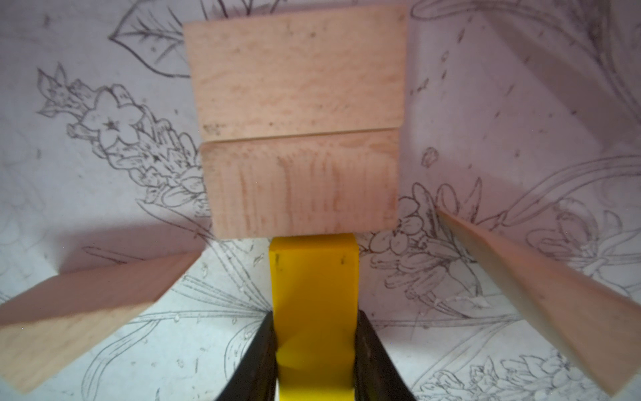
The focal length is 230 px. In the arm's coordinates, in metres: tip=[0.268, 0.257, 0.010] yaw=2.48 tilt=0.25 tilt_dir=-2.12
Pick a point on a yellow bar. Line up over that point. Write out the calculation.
Yellow bar: pixel (312, 262)
Where the gripper would land: (316, 324)
Gap right in the picture ≈ -0.001 m
Gap up in the picture ≈ 0.034 m
Picture right, in the arm's axes = (cos(yaw), sin(yaw)) = (cos(2.48), sin(2.48)) = (-0.789, 0.614)
Picture up, in the arm's axes = (-sin(yaw), cos(yaw)) = (-0.614, -0.789)
Move = gap right × picture right + gap up × picture up = -0.001 × (-0.789, 0.614) + 0.034 × (-0.614, -0.789) = (-0.020, -0.027) m
Target = tip + move = (0.268, 0.257) + (-0.020, -0.027) = (0.248, 0.230) m
Distance to move = √((-0.020)² + (-0.027)²) = 0.034 m
Lined up before moving (within 0.02 m)? 0.034 ≥ 0.02, so no
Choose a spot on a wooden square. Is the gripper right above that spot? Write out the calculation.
Wooden square: pixel (305, 73)
Where the gripper would land: (316, 324)
Gap right in the picture ≈ -0.003 m
Gap up in the picture ≈ 0.087 m
Picture right, in the arm's axes = (cos(yaw), sin(yaw)) = (cos(2.48), sin(2.48)) = (-0.789, 0.614)
Picture up, in the arm's axes = (-sin(yaw), cos(yaw)) = (-0.614, -0.789)
Move = gap right × picture right + gap up × picture up = -0.003 × (-0.789, 0.614) + 0.087 × (-0.614, -0.789) = (-0.051, -0.070) m
Target = tip + move = (0.268, 0.257) + (-0.051, -0.070) = (0.217, 0.187) m
Distance to move = √((-0.051)² + (-0.070)²) = 0.087 m
Lined up (within 0.02 m)? 0.087 ≥ 0.02, so no
